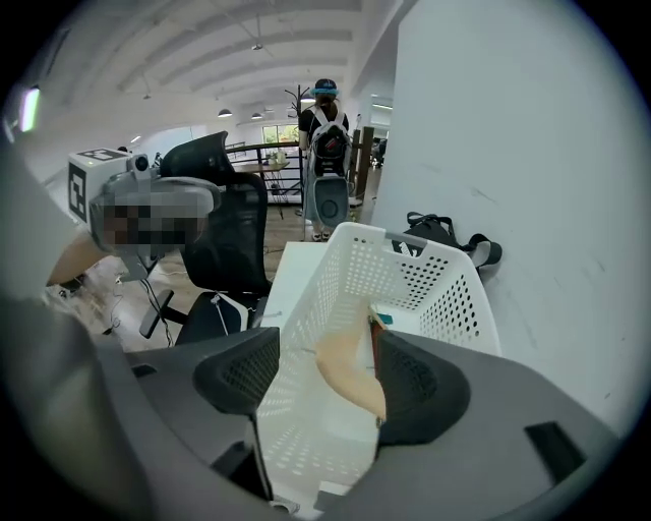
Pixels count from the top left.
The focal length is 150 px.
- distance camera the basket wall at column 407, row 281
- 12.6 inches
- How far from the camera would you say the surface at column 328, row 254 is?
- 9.7 inches
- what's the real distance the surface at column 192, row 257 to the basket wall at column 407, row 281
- 33.4 inches
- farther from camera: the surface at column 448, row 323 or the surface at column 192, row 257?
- The surface at column 192, row 257
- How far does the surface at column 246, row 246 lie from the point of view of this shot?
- 22.7 inches
